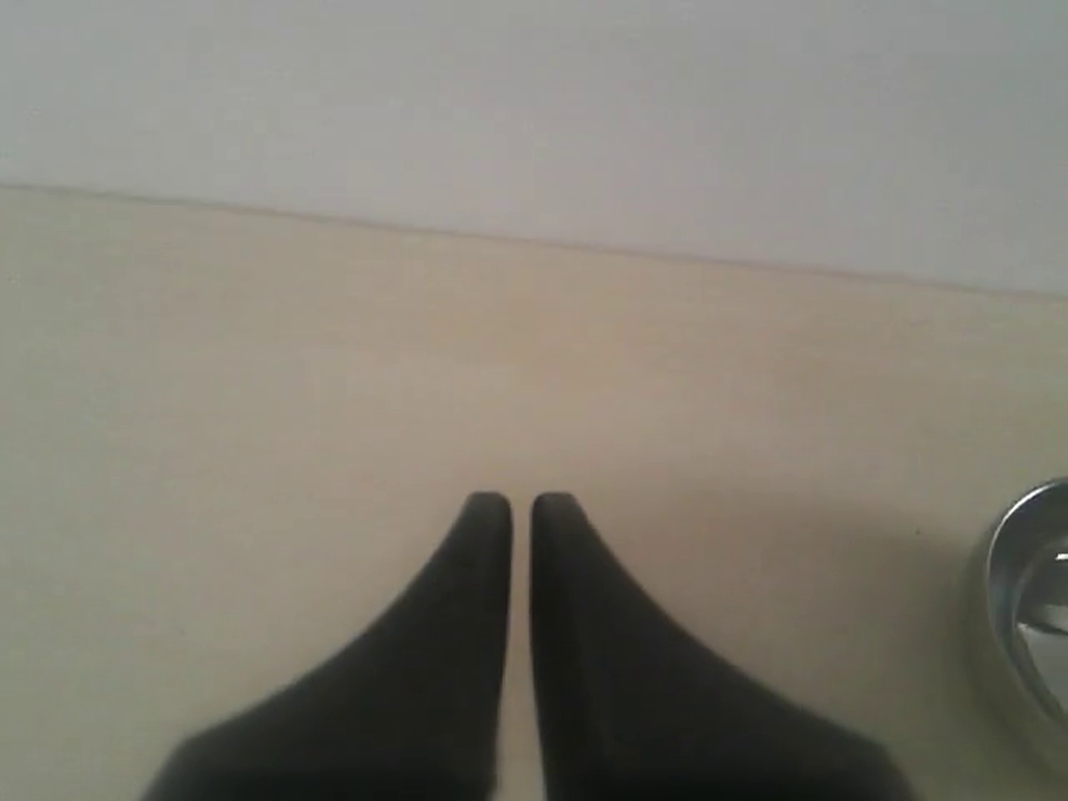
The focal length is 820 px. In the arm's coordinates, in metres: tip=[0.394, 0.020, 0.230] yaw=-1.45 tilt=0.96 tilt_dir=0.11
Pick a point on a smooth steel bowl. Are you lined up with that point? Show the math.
Smooth steel bowl: pixel (1035, 598)
Spot straight below the gripper: below the picture
Offset right in the picture ≈ 0.216 m
Offset up in the picture ≈ 0.075 m
Picture right, in the arm's axes = (cos(yaw), sin(yaw)) = (cos(-1.45), sin(-1.45)) = (0.121, -0.993)
Picture up, in the arm's axes = (-sin(yaw), cos(yaw)) = (0.993, 0.121)
Move = offset right × picture right + offset up × picture up = 0.216 × (0.121, -0.993) + 0.075 × (0.993, 0.121) = (0.101, -0.205) m
New position = tip + move = (0.394, 0.020) + (0.101, -0.205) = (0.495, -0.185) m
Length of the move = √(0.101² + (-0.205)²) = 0.229 m
Lined up (within 0.02 m)? 0.229 ≥ 0.02, so no
